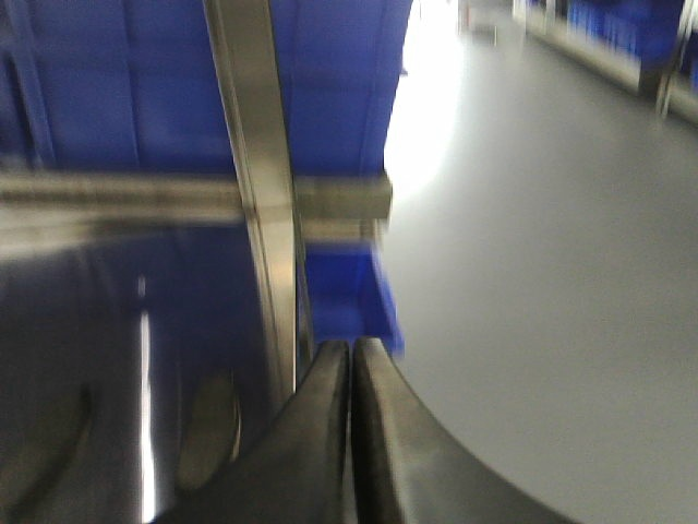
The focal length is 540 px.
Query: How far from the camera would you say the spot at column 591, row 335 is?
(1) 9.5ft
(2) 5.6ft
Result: 2
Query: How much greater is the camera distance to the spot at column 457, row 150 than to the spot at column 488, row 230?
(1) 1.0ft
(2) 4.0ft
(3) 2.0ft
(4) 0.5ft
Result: 3
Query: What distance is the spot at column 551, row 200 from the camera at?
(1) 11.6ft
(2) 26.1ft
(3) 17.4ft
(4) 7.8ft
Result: 4
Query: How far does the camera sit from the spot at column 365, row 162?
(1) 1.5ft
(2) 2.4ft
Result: 2
